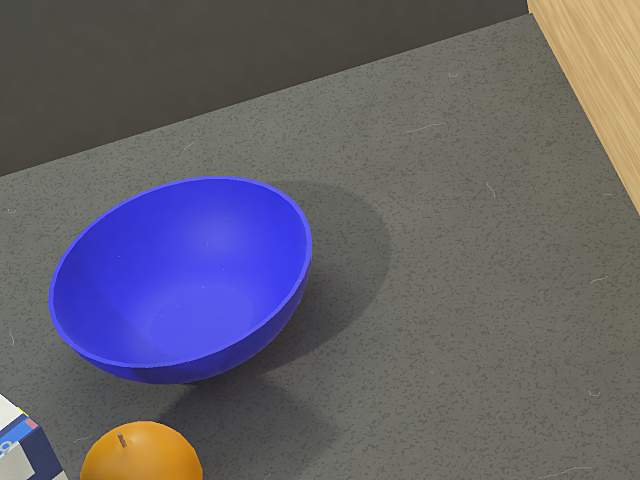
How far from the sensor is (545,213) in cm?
111.1

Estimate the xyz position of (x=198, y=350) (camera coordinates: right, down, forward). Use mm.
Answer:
(-75, 68, 1087)

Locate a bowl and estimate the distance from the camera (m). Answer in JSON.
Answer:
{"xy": [183, 279], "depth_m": 1.136}

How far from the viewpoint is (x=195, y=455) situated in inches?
38.45

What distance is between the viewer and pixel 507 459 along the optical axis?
0.972 m

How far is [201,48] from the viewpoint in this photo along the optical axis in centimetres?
137.7

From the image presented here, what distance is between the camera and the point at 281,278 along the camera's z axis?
1.102m

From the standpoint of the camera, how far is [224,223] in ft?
3.726

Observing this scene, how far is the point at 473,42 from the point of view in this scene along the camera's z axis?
1260mm

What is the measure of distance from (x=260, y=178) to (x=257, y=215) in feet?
0.275

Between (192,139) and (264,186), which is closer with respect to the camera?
(264,186)

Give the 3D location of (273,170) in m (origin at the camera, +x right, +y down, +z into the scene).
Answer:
(-0.032, -0.047, 1.206)

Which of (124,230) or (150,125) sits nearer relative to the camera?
(124,230)

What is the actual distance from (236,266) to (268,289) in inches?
1.32

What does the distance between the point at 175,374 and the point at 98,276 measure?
12.8 centimetres

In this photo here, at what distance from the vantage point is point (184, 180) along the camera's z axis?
1.133m

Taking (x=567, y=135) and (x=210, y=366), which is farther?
(x=567, y=135)

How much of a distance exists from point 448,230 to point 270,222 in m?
0.113
